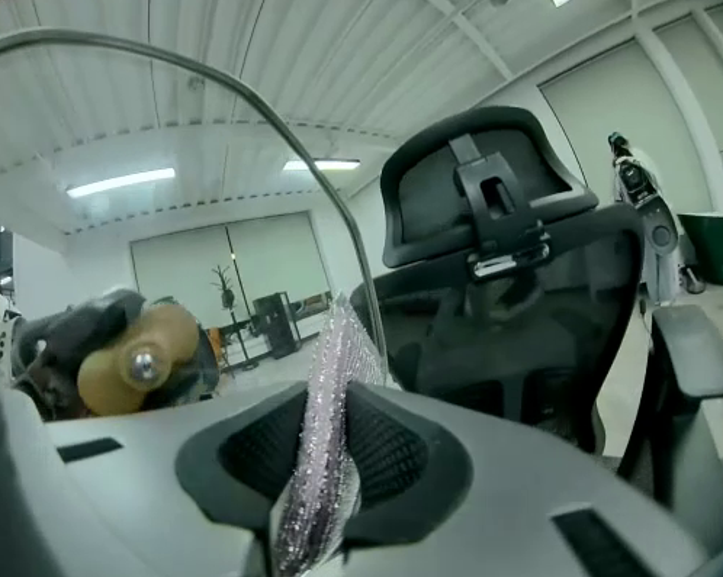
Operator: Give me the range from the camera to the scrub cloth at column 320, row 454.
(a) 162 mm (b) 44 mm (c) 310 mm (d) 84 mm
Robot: d
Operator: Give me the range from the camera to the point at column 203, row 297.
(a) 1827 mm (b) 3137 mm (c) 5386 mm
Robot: b
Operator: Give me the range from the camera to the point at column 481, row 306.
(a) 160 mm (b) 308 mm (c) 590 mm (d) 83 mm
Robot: b
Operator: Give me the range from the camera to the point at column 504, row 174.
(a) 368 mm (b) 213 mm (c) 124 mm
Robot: b
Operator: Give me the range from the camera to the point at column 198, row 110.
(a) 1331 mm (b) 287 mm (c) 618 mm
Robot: a
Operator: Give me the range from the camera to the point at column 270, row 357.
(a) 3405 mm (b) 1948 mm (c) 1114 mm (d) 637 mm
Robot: a
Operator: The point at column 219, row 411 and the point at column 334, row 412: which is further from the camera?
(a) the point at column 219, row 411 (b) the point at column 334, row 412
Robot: b
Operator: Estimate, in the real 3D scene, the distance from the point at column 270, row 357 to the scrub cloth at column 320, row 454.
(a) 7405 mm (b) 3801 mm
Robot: b
